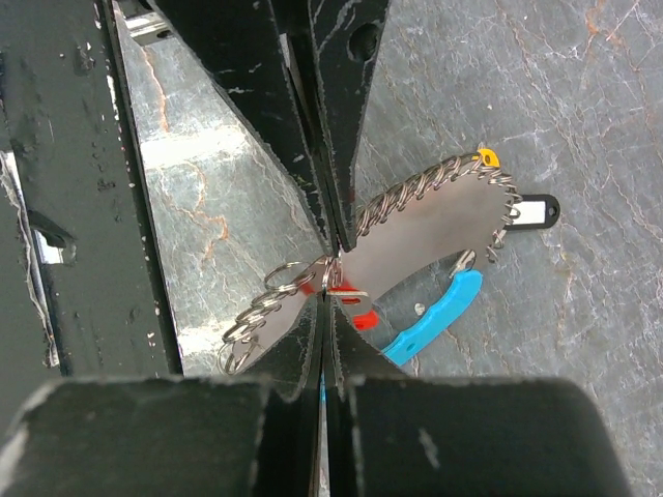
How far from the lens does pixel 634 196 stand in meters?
0.27

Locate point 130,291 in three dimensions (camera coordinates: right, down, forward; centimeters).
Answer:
(-11.8, 2.5, 23.9)

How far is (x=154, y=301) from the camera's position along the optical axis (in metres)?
0.24

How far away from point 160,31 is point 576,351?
0.29 meters

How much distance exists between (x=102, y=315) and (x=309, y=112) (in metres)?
0.20

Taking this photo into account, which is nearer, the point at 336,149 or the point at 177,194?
the point at 336,149

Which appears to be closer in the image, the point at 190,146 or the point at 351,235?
the point at 351,235

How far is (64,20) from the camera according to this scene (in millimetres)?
232

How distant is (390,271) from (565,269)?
0.418 feet

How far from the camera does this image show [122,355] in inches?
9.38

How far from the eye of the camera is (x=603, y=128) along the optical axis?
0.26 meters

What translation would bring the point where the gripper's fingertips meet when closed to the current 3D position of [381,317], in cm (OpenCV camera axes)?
(3.4, 2.1, 10.4)

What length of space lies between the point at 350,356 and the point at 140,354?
7.62 inches

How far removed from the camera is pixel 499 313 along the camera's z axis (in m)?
0.26

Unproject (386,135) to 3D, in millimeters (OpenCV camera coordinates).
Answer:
(35, -71, 251)

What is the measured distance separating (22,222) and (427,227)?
22.7 centimetres

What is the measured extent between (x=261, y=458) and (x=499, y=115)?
0.27m

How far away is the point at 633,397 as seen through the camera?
269 mm

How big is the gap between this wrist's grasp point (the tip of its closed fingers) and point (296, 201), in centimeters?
11.2

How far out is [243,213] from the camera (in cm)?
24.4

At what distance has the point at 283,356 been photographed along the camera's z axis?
9.1 cm

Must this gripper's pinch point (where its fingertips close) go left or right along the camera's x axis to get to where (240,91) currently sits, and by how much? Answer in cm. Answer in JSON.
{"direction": "left", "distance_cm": 1.8}

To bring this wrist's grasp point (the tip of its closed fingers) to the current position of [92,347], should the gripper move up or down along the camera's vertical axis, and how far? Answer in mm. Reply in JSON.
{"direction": "down", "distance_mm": 37}

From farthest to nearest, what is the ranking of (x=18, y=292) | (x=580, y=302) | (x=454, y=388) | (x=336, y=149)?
(x=580, y=302) → (x=18, y=292) → (x=336, y=149) → (x=454, y=388)

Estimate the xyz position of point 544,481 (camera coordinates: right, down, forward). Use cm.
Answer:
(1.6, 1.7, 2.9)

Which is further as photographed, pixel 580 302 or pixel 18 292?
pixel 580 302

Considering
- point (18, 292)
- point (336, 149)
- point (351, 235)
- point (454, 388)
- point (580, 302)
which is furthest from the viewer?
point (580, 302)
